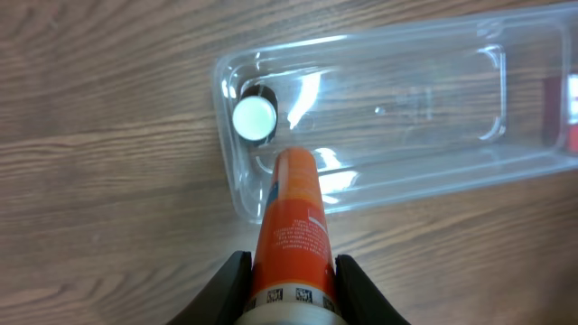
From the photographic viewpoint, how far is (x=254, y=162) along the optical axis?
1.053ft

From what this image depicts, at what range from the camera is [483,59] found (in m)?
0.326

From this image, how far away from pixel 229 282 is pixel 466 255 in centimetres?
39.2

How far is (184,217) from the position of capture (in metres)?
0.324

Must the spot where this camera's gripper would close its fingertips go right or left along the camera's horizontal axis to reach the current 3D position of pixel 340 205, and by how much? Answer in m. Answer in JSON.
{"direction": "right", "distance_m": 0.058}

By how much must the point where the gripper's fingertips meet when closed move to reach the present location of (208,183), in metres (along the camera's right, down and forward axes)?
(-0.089, -0.011, 0.225)

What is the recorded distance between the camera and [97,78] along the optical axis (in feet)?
0.952

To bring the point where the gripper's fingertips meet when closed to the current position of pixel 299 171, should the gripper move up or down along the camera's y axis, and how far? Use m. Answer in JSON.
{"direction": "up", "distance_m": 0.029}

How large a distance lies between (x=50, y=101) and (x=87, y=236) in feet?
0.475

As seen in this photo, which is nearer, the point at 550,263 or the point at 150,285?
the point at 150,285

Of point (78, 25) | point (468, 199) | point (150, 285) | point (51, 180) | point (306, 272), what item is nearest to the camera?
point (306, 272)

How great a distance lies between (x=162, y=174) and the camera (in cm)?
31.3

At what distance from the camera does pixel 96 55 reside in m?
0.286

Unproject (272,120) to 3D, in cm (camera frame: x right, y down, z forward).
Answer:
(-1.2, -2.9, 20.0)

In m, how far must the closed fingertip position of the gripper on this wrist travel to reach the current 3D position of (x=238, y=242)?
0.253

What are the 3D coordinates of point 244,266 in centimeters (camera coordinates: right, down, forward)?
(-1.3, 2.9, 8.2)

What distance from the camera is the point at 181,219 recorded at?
32.4 cm

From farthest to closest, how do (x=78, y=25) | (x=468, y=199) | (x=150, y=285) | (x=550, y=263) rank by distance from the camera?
(x=550, y=263) → (x=468, y=199) → (x=150, y=285) → (x=78, y=25)

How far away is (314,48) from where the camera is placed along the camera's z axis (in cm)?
30.6

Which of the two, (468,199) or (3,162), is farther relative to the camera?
(468,199)

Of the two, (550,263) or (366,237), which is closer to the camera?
(366,237)

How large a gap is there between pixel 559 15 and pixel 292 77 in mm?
310

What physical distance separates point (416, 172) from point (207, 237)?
252mm

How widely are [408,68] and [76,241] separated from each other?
0.409m

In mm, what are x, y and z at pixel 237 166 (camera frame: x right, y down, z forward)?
(-43, 3, 238)

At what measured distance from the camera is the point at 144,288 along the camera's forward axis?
0.333 m
